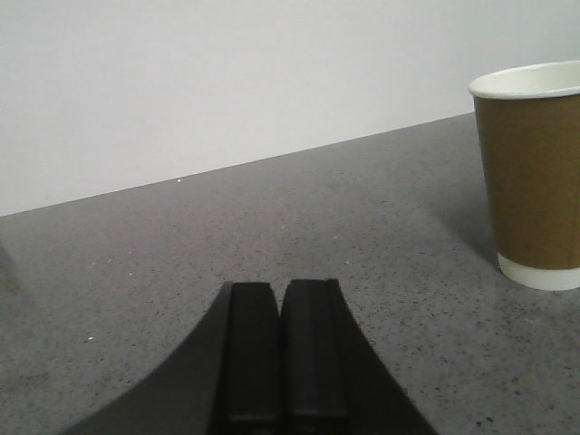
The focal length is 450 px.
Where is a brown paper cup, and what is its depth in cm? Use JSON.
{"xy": [529, 171], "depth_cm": 26.2}
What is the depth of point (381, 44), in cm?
67.7
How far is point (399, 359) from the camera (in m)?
0.259
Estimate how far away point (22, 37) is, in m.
0.630
